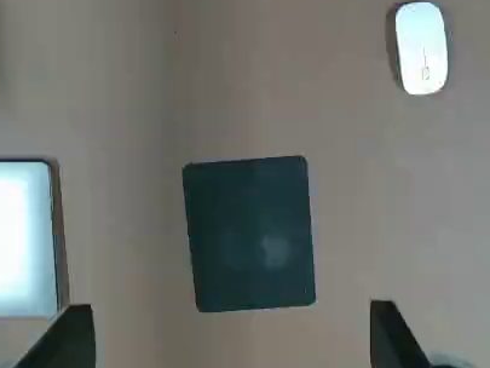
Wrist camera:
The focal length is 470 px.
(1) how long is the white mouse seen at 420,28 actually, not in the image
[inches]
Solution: 4.5 inches
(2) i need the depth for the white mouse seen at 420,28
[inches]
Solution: 22.5 inches
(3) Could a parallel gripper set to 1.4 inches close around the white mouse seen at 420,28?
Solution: nope
